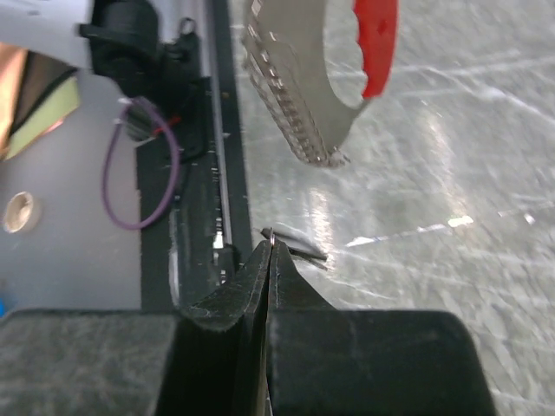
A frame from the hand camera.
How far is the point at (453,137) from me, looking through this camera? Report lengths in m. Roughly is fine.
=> 0.32
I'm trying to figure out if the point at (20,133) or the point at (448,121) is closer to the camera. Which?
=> point at (448,121)
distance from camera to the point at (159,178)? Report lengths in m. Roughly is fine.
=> 0.44
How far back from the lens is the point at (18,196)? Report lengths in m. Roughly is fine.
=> 0.54
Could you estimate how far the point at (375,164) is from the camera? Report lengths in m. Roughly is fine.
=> 0.34
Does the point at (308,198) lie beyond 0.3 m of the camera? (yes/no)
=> yes
